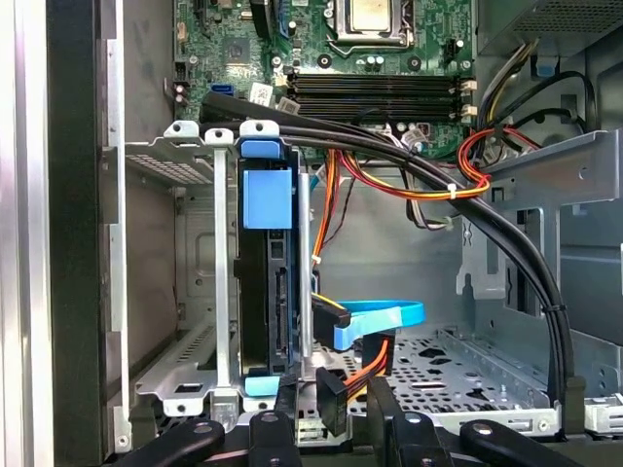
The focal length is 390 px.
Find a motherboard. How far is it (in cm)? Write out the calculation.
Location: (373, 62)
Edge pixels: (174, 79), (457, 79)
Size in the image = 457 − 174 = 283 px
True size ≈ 22.7 cm
Depth = focal length × true size / size in the image = 390 × 22.7 / 283 = 31.3 cm
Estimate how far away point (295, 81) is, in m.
0.30
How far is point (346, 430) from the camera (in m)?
0.16
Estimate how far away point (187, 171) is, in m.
0.25
